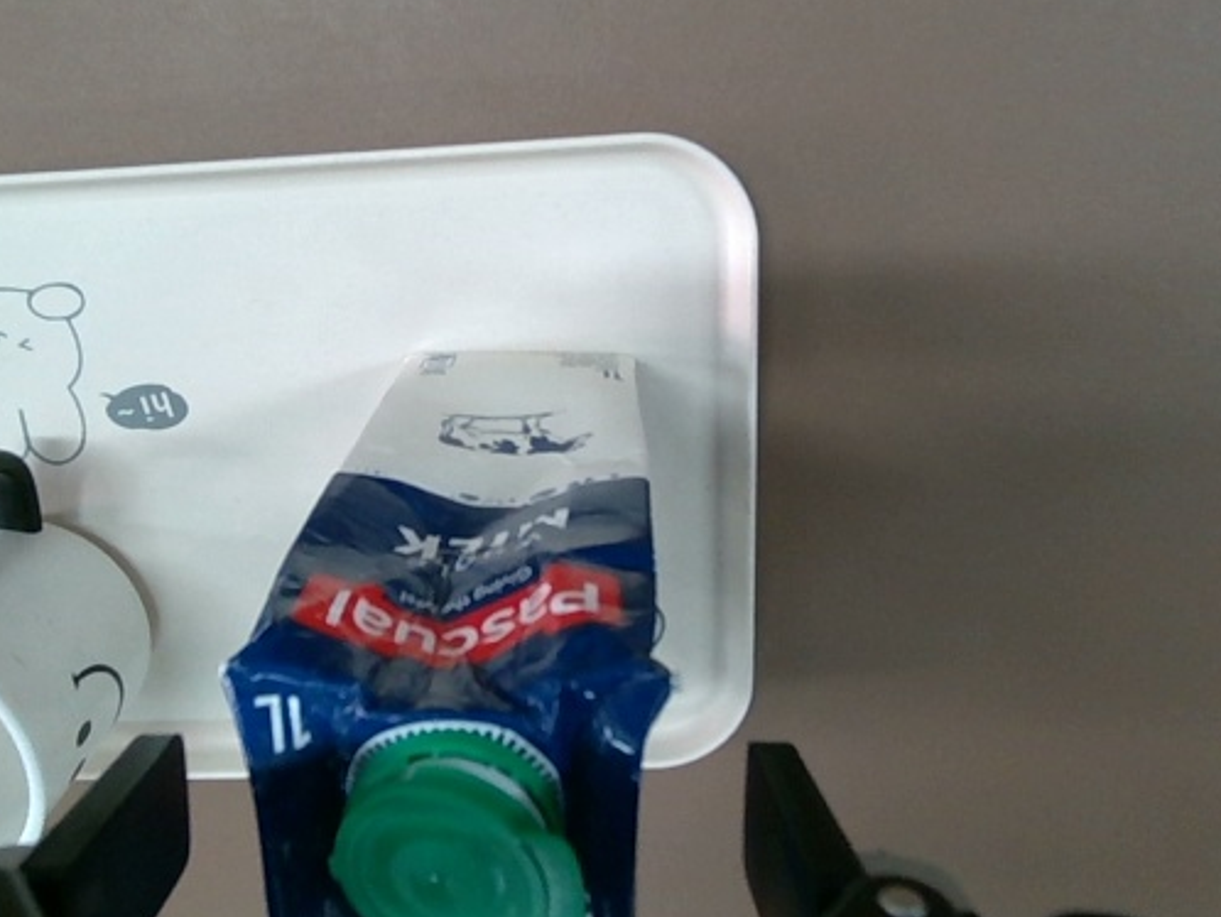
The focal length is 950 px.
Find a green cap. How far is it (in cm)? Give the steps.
Location: (452, 859)
Opposite edges: (332, 868), (560, 823)
Size in pixels = √((560 - 332)² + (868 - 823)²) = 232 px
Actual size ≈ 3.1 cm
Distance = focal length × actual size / size in pixels = 950 × 3.1 / 232 = 12.7 cm
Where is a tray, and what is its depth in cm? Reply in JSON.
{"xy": [202, 324], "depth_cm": 31.2}
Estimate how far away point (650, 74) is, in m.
0.285
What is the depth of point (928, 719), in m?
0.347
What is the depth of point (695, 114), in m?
0.288
